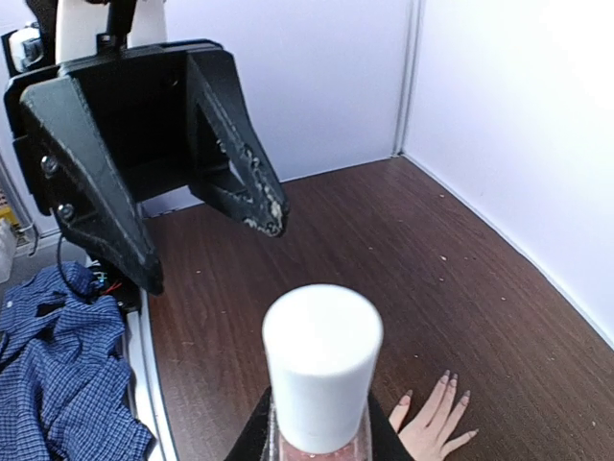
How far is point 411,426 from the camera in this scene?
13.05 inches

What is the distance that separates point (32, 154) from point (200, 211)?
611mm

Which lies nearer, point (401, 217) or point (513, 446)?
point (513, 446)

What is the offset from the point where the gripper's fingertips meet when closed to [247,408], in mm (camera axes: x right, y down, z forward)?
(-85, 179, 282)

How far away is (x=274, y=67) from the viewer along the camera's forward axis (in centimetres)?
64.6

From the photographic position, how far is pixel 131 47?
0.109 metres

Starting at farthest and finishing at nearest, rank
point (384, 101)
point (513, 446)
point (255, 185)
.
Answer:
point (384, 101) → point (513, 446) → point (255, 185)

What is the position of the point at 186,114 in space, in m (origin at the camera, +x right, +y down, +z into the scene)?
(-0.053, -0.049, 0.127)

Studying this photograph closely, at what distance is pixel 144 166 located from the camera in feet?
0.431

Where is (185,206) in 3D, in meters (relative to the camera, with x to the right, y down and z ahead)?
(-0.295, -0.050, 0.725)

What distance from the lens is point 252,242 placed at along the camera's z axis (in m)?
0.611

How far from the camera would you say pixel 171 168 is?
13.9cm

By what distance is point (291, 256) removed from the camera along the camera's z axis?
0.585 metres

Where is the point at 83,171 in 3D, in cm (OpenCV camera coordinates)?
(-6.1, -1.5, 7.1)

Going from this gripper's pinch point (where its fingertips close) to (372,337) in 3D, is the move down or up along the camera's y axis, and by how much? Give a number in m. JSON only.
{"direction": "up", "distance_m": 0.039}

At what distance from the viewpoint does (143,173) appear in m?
0.130

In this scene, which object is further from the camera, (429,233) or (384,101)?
(384,101)

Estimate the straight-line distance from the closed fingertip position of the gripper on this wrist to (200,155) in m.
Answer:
0.108

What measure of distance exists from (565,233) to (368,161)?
57.0 cm

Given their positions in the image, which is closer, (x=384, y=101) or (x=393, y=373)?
(x=393, y=373)

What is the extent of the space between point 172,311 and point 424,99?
767 millimetres

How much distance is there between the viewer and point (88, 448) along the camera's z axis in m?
0.283

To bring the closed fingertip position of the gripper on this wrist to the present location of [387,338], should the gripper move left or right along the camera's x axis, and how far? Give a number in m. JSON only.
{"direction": "right", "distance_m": 0.111}

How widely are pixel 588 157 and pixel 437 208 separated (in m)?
0.355

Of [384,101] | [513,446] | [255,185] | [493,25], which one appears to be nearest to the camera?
[255,185]

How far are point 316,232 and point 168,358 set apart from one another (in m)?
0.356

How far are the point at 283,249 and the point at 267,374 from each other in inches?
9.73
